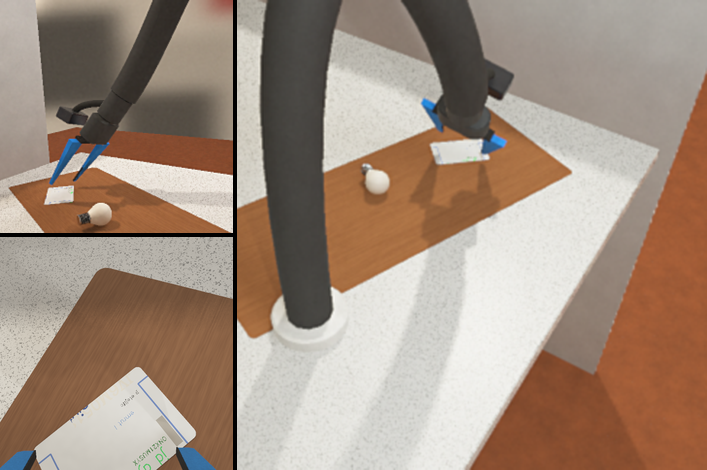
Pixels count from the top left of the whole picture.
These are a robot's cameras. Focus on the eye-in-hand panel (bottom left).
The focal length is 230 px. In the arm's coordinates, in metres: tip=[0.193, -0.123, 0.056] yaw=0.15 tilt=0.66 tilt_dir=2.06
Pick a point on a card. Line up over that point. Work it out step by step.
Card: pixel (119, 430)
Where the gripper would land if lowered straight down: (118, 452)
Error right in the picture: about 0.001 m
Error up in the picture: about 0.012 m
Picture right, in the arm's axes = (cos(yaw), sin(yaw)) = (cos(0.15), sin(0.15)) = (0.989, 0.149)
Picture up, in the arm's axes = (-sin(yaw), cos(yaw)) = (-0.149, 0.989)
Move = error right * picture right + error up * picture up = 0.001 * (0.989, 0.149) + 0.012 * (-0.149, 0.989) = (-0.001, 0.012) m
Target = tip + move = (0.193, -0.123) + (-0.001, 0.012) = (0.192, -0.111) m
Length of the move = sqrt((-0.001)^2 + 0.012^2) = 0.012 m
Already lined up (within 0.02 m)? 0.012 < 0.02, so yes
